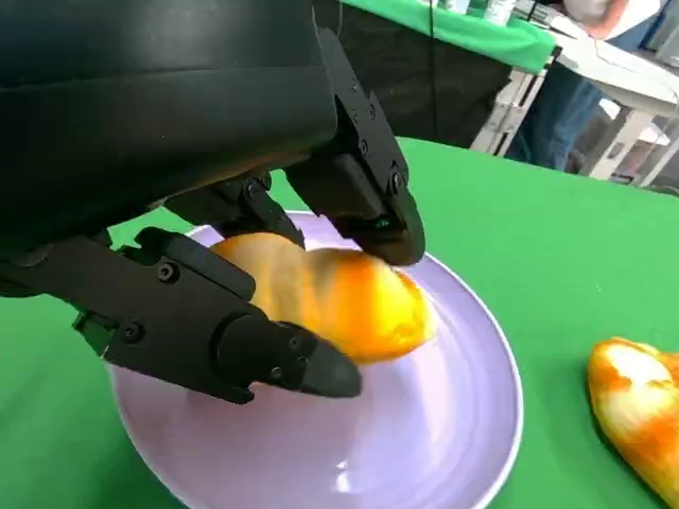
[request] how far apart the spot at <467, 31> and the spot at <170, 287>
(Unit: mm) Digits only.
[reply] 896
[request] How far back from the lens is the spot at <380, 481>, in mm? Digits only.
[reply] 179
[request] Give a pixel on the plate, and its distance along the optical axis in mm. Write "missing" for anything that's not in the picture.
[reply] <446, 425>, 206 millimeters
